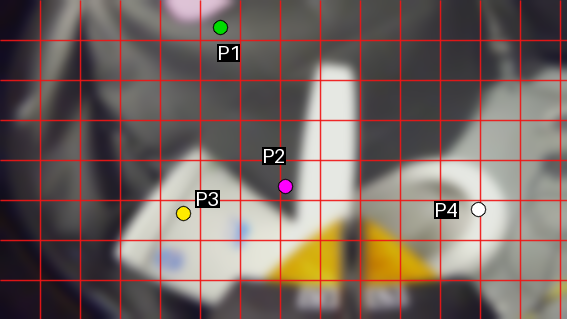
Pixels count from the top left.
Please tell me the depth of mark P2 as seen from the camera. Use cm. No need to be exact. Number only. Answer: 79
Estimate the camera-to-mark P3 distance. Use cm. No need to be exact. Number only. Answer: 35
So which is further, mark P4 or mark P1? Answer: mark P1
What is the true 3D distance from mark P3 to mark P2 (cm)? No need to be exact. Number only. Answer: 47
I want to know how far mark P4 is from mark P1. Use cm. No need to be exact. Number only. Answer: 79
